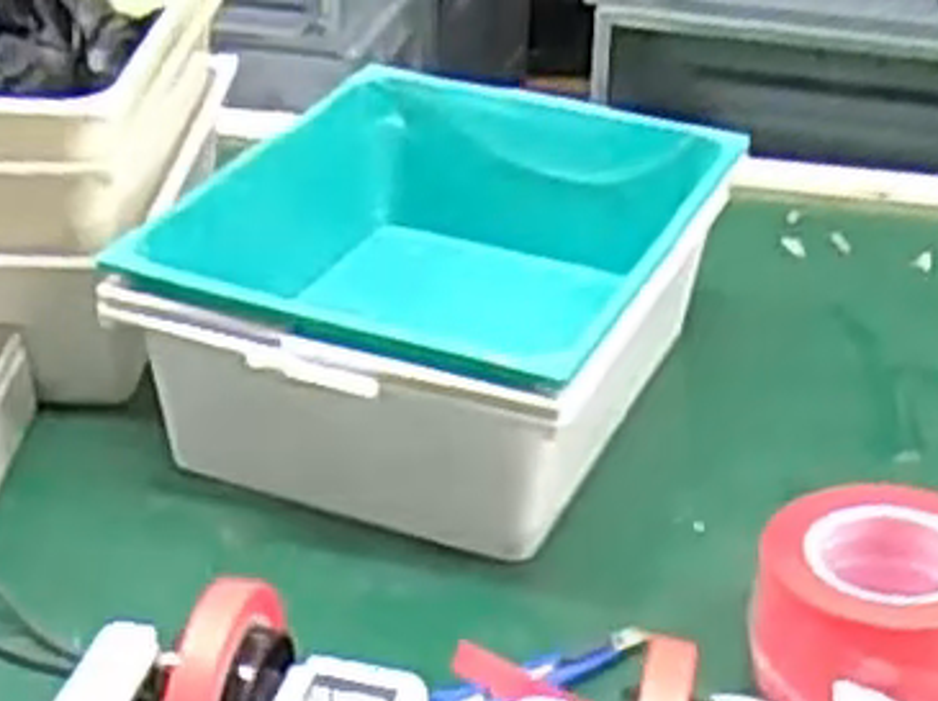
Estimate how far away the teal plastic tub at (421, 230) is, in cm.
105.8
